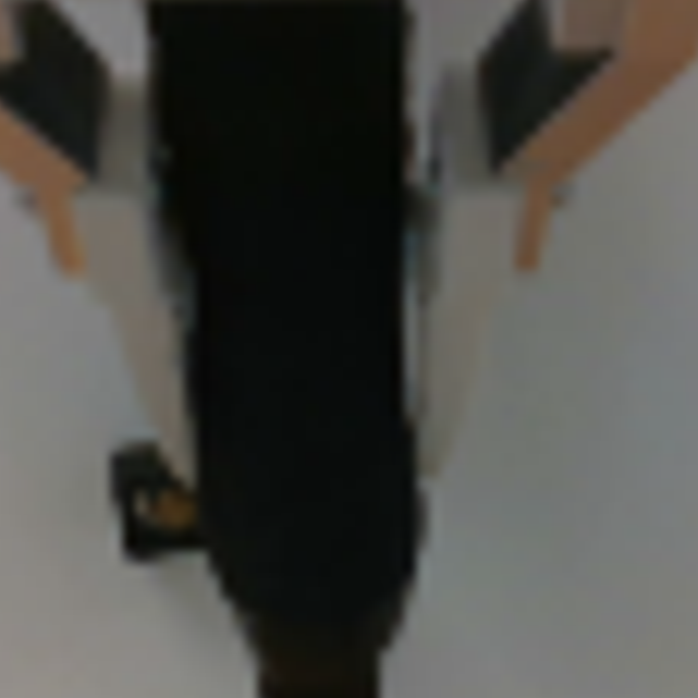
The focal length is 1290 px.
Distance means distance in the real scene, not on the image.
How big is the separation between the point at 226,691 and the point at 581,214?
0.12 meters

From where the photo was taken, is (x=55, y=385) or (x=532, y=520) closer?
(x=55, y=385)

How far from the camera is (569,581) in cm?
27.8

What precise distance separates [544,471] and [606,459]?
0.01 m

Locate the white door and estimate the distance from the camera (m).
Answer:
(642, 508), 0.274 m

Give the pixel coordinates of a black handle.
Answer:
[312,446]

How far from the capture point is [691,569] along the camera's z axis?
28.6 centimetres

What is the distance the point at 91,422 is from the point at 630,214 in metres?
0.11

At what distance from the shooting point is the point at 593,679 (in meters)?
0.29

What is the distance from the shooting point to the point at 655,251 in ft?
0.81

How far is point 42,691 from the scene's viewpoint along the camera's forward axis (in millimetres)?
254

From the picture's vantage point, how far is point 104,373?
22.5 centimetres

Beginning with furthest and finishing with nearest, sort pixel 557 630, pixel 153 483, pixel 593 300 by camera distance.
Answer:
pixel 557 630 → pixel 593 300 → pixel 153 483

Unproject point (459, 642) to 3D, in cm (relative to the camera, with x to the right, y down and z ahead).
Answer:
(2.4, 6.4, 27.8)

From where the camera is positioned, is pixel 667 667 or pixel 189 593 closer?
pixel 189 593

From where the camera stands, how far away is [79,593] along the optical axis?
245mm

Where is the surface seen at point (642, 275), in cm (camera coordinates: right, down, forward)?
(5.6, -1.4, 24.9)

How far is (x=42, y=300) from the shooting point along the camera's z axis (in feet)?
0.71

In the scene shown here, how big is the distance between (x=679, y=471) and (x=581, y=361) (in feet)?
0.13
